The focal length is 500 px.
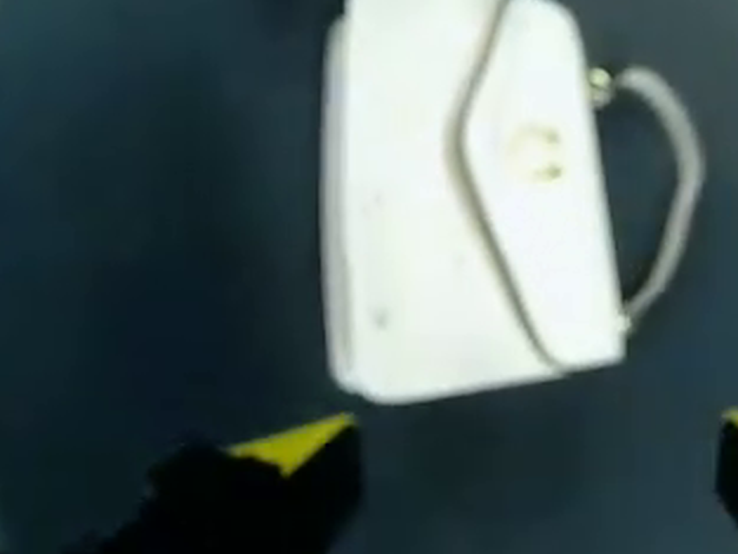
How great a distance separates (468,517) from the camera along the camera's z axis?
24.2cm

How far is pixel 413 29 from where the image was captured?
211 mm

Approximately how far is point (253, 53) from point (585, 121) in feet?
0.61

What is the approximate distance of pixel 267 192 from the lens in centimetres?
25.1

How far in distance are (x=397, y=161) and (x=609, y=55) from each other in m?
0.21

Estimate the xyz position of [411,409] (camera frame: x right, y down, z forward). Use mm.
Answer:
(19, 66, 247)

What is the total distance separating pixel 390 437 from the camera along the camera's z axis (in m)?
0.24

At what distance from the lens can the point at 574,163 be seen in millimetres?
218

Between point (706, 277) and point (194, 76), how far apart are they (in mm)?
350

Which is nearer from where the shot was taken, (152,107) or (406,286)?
(406,286)

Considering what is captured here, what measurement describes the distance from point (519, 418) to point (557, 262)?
9.5 cm

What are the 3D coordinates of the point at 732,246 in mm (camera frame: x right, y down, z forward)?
(263, -20, 298)

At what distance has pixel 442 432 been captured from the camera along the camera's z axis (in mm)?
247

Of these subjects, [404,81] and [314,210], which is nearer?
[404,81]

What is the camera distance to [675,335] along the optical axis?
0.28 metres

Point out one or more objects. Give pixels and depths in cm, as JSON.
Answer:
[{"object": "bag", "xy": [456, 180], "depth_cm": 20.5}]

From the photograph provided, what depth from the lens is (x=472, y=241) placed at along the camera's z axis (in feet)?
0.67

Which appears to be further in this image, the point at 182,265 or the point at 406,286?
the point at 182,265
